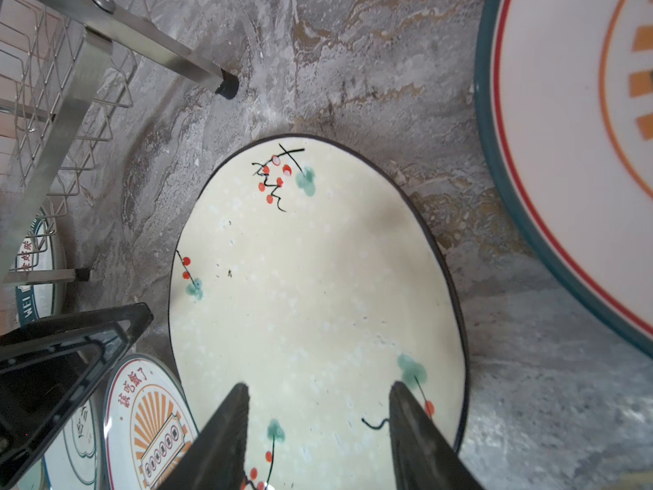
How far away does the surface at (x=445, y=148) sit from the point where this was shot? 5.2 inches.
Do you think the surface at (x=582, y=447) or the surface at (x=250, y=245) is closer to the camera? The surface at (x=582, y=447).
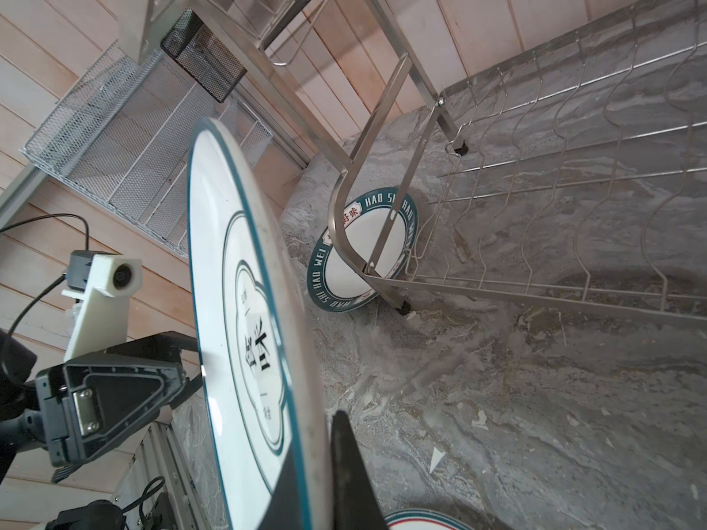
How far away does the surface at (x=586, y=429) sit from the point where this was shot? 8.7 inches.
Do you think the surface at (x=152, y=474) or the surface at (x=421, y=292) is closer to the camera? The surface at (x=421, y=292).
